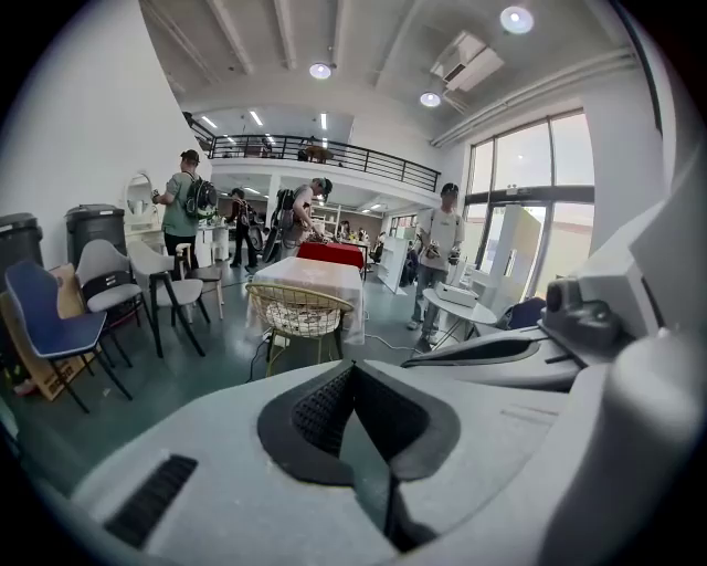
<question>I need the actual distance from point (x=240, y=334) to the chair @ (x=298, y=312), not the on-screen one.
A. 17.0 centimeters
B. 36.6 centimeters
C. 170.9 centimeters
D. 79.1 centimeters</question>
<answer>D. 79.1 centimeters</answer>
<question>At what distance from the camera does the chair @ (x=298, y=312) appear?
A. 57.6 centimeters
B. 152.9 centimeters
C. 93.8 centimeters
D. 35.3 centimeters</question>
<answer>C. 93.8 centimeters</answer>
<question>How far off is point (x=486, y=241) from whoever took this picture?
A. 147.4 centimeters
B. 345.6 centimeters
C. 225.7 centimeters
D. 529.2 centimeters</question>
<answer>B. 345.6 centimeters</answer>
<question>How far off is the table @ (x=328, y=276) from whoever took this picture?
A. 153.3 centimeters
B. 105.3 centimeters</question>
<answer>B. 105.3 centimeters</answer>
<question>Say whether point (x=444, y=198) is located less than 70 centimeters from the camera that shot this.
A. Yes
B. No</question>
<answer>B. No</answer>
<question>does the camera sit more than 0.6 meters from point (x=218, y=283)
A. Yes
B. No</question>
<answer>A. Yes</answer>
